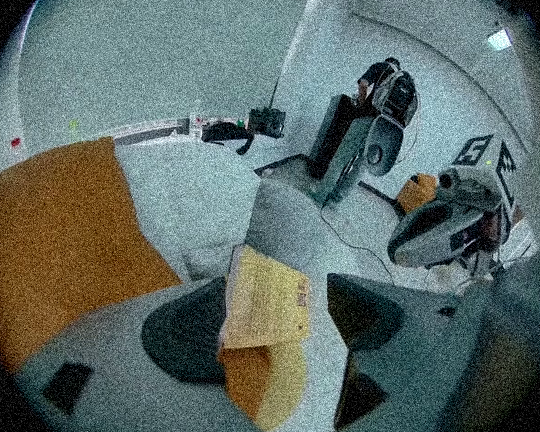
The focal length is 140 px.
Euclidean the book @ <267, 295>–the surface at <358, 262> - 34.9 inches
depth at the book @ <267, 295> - 9.6 inches
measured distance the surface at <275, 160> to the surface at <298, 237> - 52.4 inches
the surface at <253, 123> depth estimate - 38.9 inches
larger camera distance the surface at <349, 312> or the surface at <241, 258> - the surface at <241, 258>
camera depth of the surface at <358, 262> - 33.4 inches
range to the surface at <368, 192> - 76.9 inches
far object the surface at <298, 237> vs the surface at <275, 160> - the surface at <275, 160>
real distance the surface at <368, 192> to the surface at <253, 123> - 80.1 inches
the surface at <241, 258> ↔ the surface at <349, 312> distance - 7.6 inches
